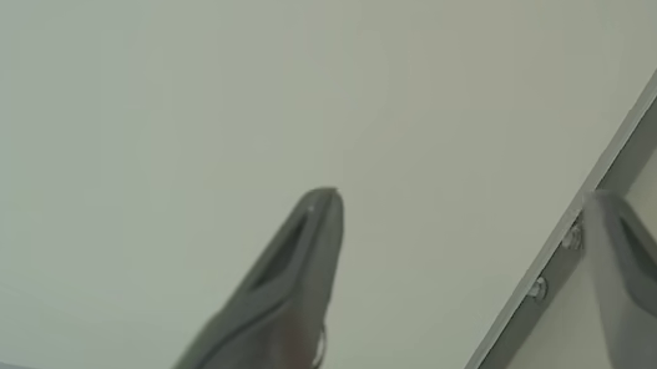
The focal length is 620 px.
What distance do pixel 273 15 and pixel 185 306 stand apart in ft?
1.30

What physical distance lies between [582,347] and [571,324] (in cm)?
4.5

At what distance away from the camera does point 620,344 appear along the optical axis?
0.08 meters

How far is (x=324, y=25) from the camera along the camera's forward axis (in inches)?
24.66

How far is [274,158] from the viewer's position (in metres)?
0.71

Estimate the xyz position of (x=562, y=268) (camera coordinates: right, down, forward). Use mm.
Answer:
(341, 125, 858)

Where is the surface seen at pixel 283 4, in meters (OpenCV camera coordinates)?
(-0.043, -0.177, 0.614)

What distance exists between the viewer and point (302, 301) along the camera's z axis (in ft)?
0.30

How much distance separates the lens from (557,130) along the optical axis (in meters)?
0.69

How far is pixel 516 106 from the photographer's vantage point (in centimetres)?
67.2

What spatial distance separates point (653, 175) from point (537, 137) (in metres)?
0.17

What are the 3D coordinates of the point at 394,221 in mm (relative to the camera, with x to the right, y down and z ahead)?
(83, 46, 759)

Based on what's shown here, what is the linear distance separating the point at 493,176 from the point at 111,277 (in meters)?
0.47

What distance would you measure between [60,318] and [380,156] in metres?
0.45

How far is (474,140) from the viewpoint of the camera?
0.70 meters

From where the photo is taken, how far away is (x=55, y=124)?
2.227 ft

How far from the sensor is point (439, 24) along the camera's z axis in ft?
2.04

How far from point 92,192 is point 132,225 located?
57mm
